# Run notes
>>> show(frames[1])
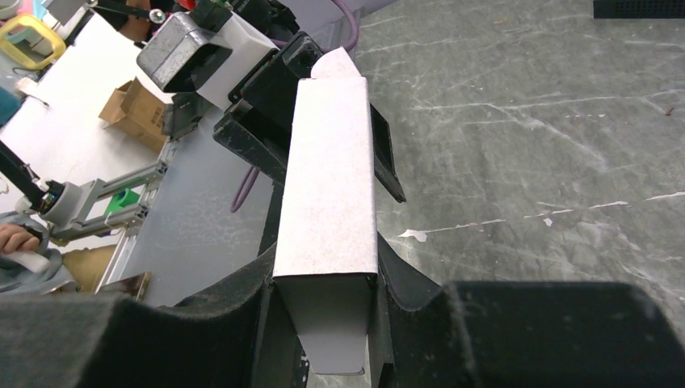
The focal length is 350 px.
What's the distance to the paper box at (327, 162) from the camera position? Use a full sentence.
The range from the camera to the paper box at (327, 162) is 11.0 centimetres.
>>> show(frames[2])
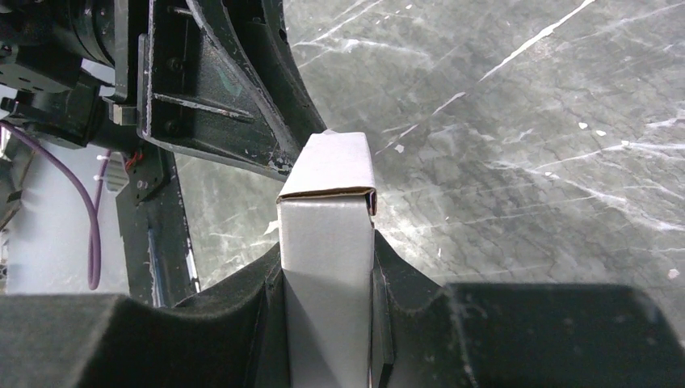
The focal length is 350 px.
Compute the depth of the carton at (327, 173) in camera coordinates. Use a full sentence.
By my estimate, the carton at (327, 173) is 10.1 centimetres from the camera.
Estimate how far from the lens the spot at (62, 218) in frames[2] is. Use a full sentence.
The camera sees the spot at (62, 218) in frames[2] at a depth of 57.7 centimetres.
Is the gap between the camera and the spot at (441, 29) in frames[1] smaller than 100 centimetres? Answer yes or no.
yes
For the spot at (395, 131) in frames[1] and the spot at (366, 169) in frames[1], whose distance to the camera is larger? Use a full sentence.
When the spot at (395, 131) in frames[1] and the spot at (366, 169) in frames[1] are compared by camera distance, the farther is the spot at (395, 131) in frames[1].
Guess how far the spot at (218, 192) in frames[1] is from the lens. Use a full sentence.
The estimated depth of the spot at (218, 192) in frames[1] from the camera is 65.8 centimetres.
